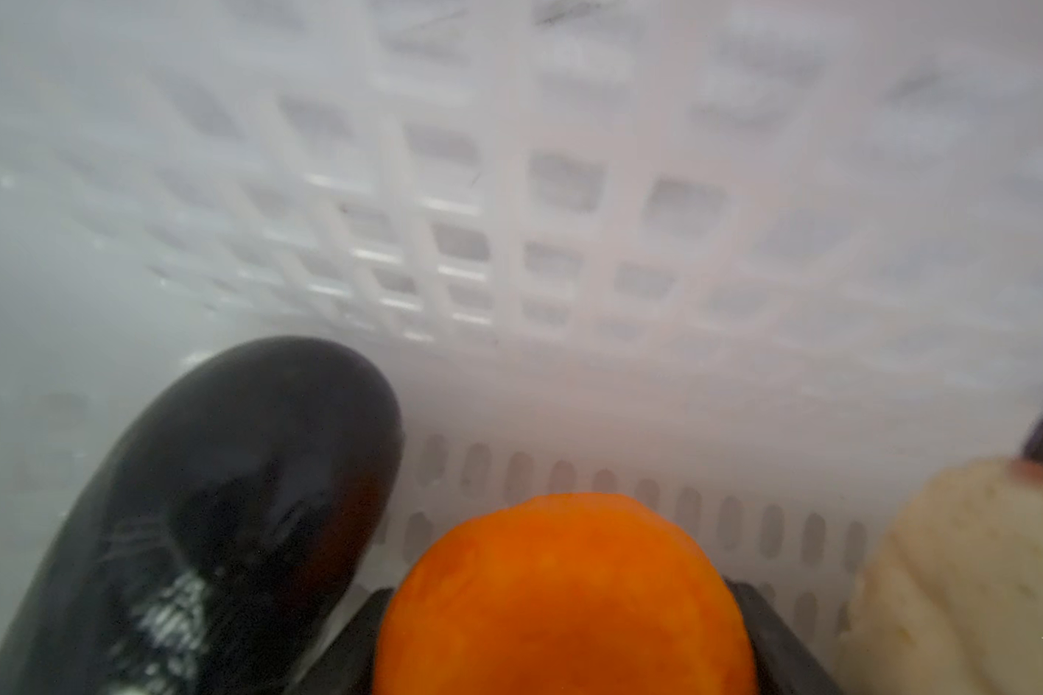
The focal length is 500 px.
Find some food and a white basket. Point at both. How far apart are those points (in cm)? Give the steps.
Food: pixel (563, 657), depth ≈ 6.8 cm
White basket: pixel (721, 190), depth ≈ 5.3 cm
Offset across the image ≈ 5.8 cm
Depth offset = 6.8 - 5.3 = 1.5 cm
Total distance = sqrt(offset across the image^2 + depth offset^2) = sqrt(5.8^2 + 1.5^2) = 6.0 cm
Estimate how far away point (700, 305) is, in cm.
6.8
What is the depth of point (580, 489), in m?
0.110
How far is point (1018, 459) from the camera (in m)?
0.065
